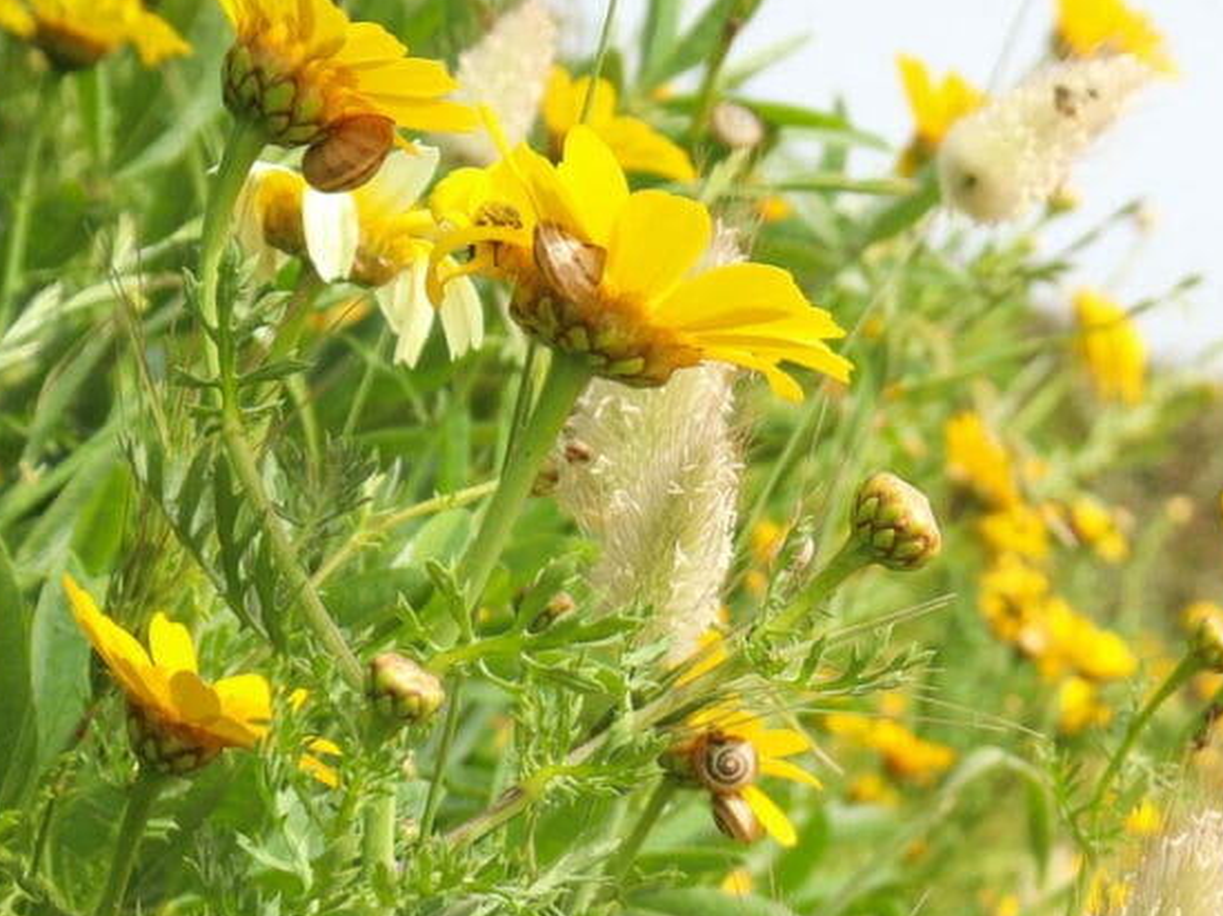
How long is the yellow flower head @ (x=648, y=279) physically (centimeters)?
5.0 cm
